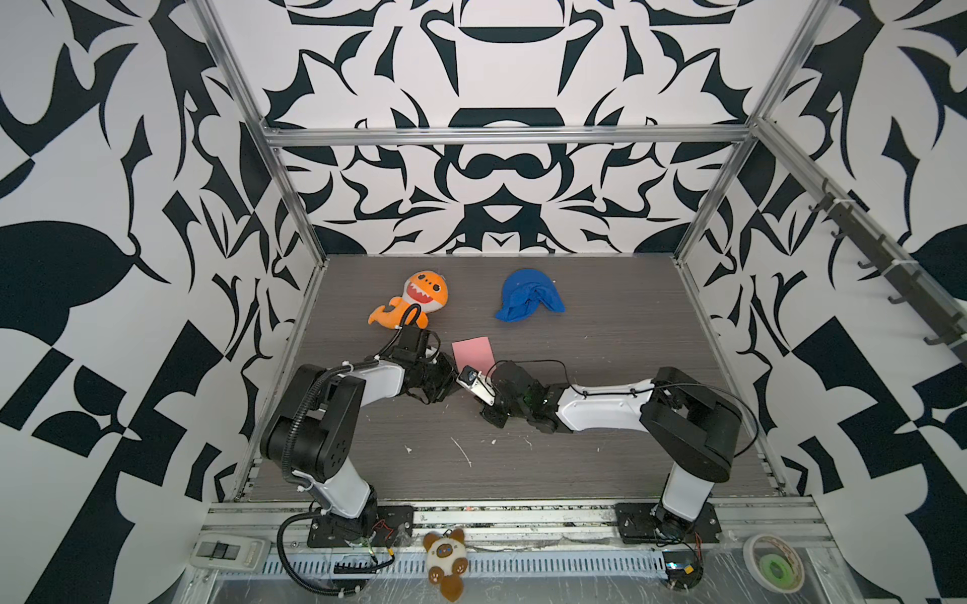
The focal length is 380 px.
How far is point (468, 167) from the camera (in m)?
1.052
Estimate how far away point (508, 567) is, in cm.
71.4
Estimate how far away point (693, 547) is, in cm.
72.4
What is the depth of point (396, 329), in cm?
79.6
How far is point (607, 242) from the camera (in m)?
1.263
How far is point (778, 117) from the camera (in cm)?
90.2
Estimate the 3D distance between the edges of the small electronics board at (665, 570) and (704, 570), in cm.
6.9
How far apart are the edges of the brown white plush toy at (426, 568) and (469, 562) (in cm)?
7.8
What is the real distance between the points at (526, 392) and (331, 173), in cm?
80.4
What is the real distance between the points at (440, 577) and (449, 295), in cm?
64.9
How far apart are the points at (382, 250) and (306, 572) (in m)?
0.879
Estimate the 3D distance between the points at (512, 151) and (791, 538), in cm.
104.6
